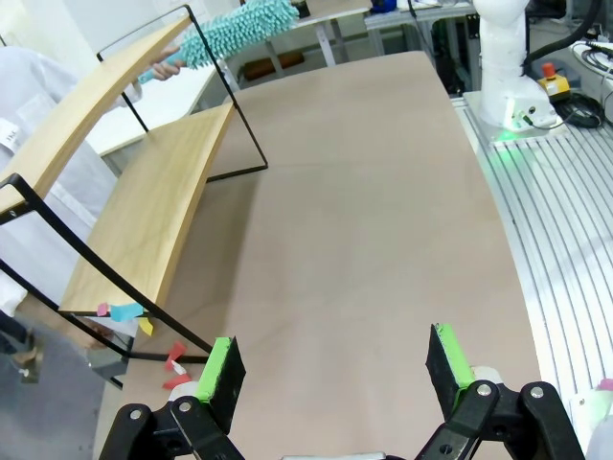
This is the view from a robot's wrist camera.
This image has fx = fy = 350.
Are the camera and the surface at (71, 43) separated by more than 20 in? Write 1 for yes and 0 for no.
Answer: 1
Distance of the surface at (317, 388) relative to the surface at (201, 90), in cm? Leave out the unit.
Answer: 110
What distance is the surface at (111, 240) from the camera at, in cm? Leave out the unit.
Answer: 44
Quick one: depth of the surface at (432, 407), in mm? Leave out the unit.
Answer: 339
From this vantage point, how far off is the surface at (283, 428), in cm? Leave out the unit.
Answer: 37
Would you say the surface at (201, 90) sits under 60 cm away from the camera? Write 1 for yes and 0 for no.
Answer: 0
